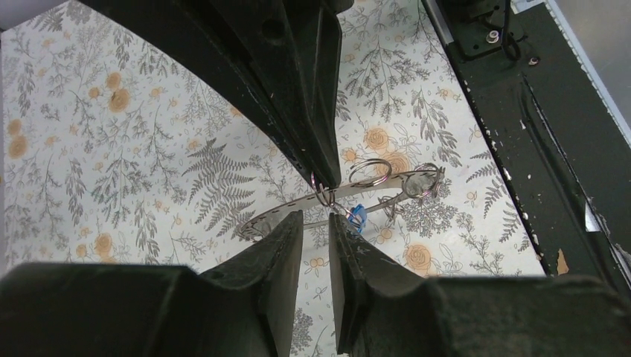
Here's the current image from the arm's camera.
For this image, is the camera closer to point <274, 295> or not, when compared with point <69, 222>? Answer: Yes.
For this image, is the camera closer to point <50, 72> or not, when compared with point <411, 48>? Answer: No.
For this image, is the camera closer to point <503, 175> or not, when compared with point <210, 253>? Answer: Yes.
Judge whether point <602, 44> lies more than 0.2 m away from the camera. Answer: Yes.
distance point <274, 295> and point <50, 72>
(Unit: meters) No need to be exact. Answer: 0.68
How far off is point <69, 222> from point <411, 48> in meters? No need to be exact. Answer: 0.55
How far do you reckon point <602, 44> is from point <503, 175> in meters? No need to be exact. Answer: 0.18
